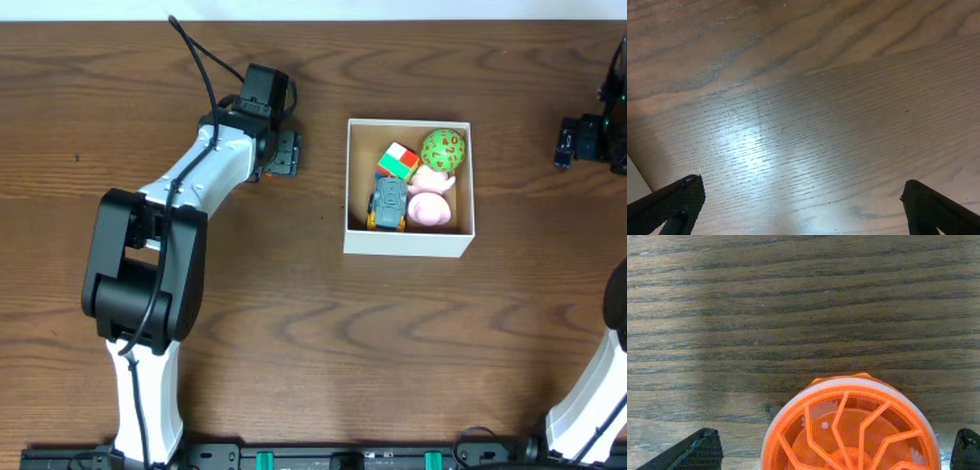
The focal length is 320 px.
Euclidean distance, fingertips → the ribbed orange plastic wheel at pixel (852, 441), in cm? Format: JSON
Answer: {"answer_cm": 1}
